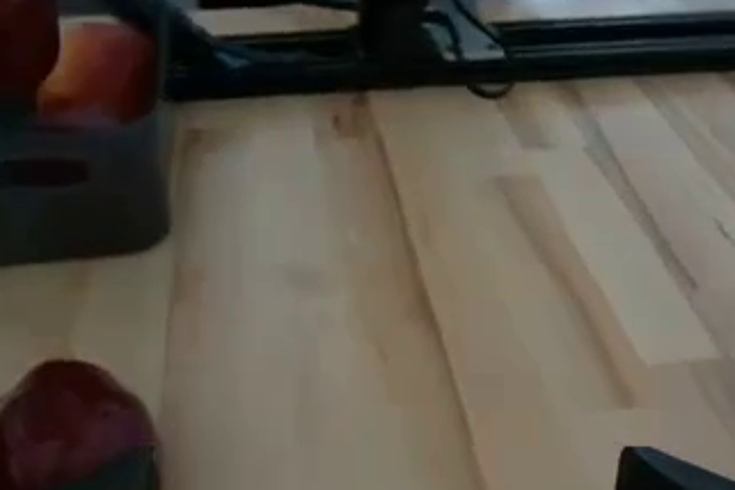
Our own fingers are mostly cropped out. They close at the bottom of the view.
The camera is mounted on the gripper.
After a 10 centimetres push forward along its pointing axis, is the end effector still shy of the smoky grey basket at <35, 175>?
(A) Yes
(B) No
A
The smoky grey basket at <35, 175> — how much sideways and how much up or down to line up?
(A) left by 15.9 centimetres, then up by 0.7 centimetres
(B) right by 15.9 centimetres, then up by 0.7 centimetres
A
